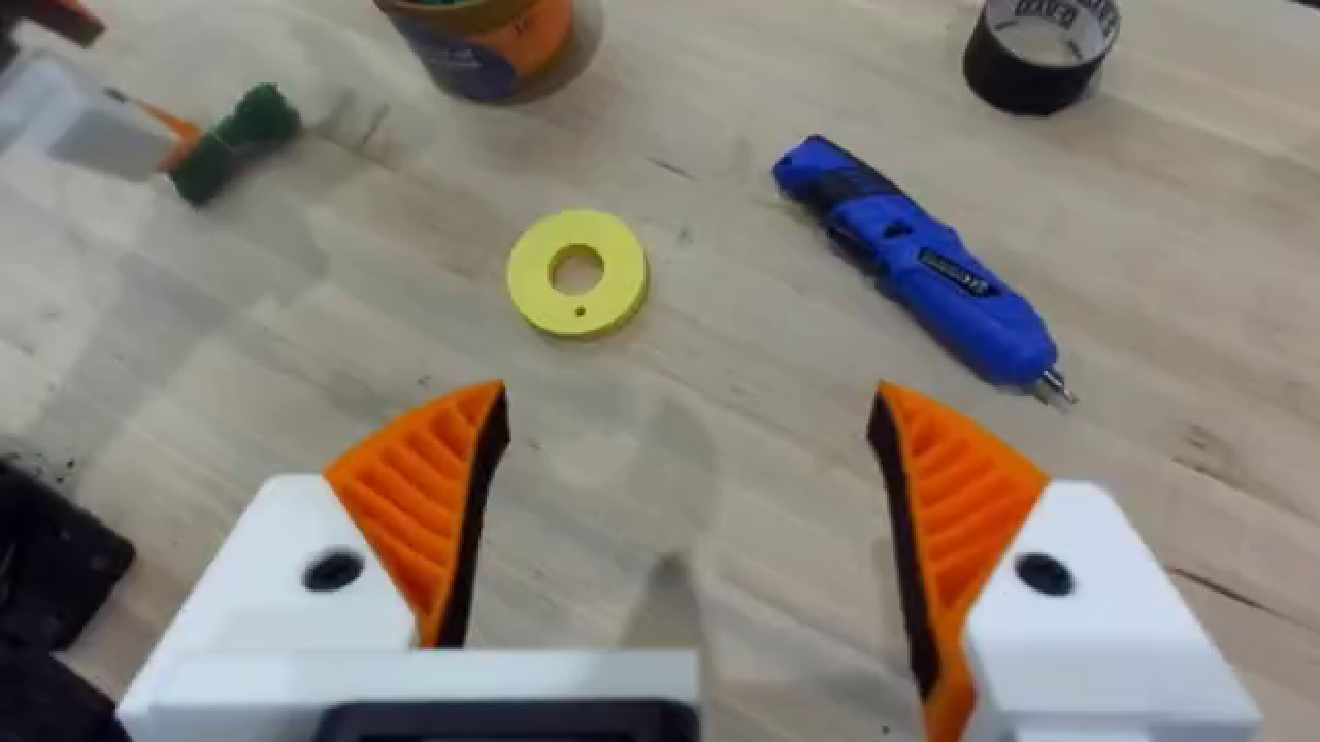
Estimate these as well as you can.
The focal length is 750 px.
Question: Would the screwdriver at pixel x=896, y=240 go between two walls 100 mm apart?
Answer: yep

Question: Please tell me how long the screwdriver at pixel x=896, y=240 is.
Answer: approximately 221 mm

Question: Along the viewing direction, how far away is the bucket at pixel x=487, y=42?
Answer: approximately 487 mm

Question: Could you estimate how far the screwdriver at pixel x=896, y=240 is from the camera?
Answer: approximately 445 mm

